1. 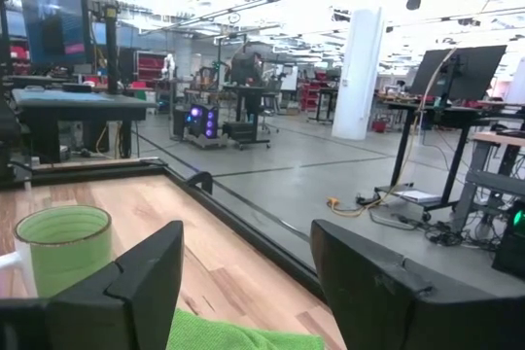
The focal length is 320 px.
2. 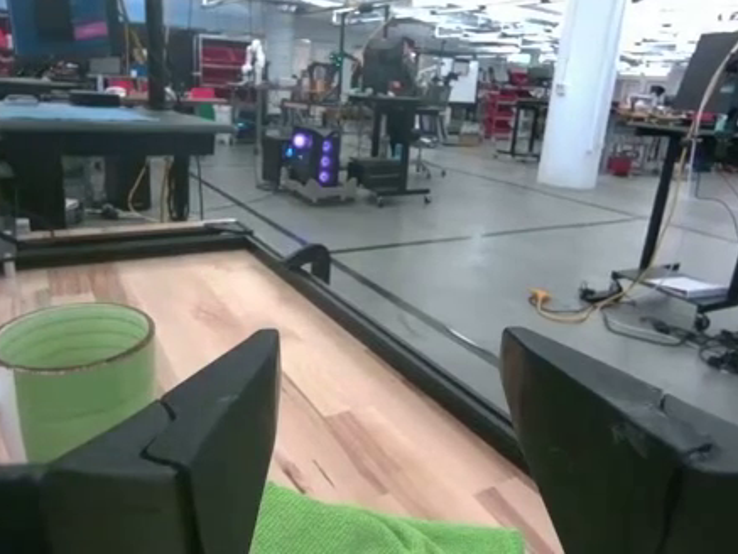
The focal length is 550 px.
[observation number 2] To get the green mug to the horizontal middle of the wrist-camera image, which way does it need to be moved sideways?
right
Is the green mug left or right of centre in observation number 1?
left
